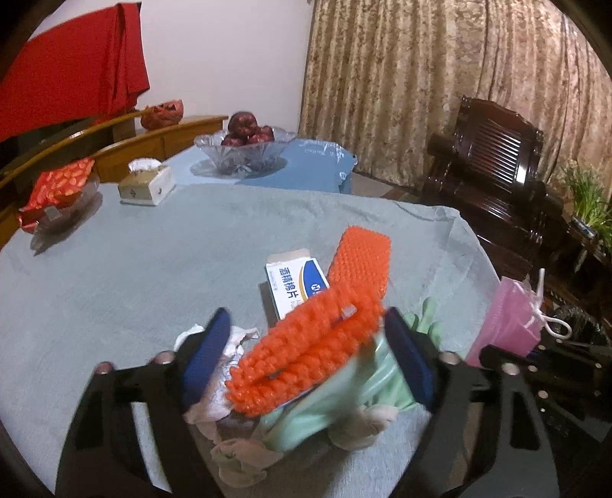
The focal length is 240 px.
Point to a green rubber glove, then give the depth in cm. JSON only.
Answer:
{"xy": [325, 406], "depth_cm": 11.8}

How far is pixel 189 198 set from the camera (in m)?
0.41

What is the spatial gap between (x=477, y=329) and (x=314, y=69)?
257.2 centimetres

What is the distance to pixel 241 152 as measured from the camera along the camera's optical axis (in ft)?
1.53

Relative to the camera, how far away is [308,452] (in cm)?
12.6

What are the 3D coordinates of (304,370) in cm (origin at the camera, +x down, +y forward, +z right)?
(5.9, 10.7, -0.2)

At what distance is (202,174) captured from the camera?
21.25 inches

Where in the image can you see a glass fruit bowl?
(244, 149)

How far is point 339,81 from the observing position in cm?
181.6

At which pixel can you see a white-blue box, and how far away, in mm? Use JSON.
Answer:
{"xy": [294, 285], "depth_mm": 218}

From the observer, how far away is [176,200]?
40.9 cm

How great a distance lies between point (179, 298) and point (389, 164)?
2.14m

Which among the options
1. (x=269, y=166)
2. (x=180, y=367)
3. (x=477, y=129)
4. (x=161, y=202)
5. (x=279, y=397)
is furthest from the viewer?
(x=477, y=129)

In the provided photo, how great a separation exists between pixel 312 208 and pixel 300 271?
0.570ft

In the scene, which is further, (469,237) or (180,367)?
(469,237)

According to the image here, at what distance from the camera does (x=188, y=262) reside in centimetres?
27.8

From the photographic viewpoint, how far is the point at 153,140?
890mm

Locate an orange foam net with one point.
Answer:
(306, 349)

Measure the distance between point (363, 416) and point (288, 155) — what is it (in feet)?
2.31

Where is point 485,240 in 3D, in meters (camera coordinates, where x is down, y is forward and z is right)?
(-0.059, 0.974, 0.932)

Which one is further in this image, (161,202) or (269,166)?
(269,166)

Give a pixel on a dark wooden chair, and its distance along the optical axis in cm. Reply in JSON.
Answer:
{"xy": [493, 184], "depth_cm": 122.5}
